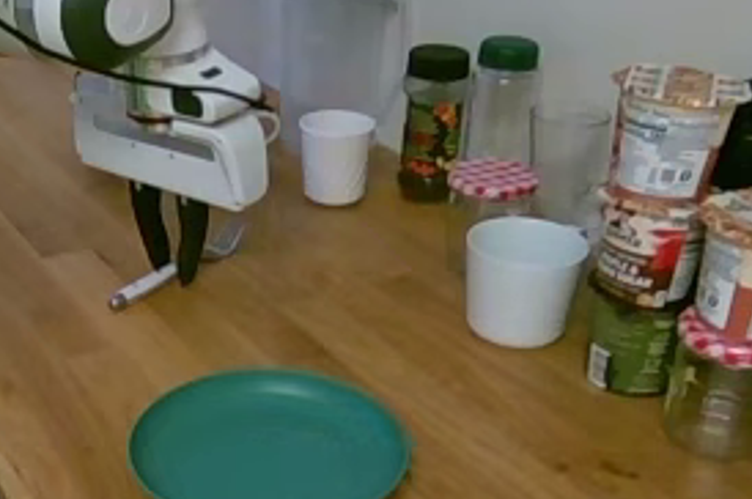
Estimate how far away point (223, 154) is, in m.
0.856
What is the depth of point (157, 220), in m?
0.983
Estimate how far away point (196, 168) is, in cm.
89.2
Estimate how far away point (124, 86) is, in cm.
86.3
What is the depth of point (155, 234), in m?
0.986
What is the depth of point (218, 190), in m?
0.887
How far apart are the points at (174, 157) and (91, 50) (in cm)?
15.8
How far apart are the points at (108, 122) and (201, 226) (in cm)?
12.4
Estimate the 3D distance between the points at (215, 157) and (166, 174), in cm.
6.5
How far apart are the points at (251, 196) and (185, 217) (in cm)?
8.3
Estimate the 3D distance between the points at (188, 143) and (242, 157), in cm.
5.6
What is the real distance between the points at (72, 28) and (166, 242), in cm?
28.4
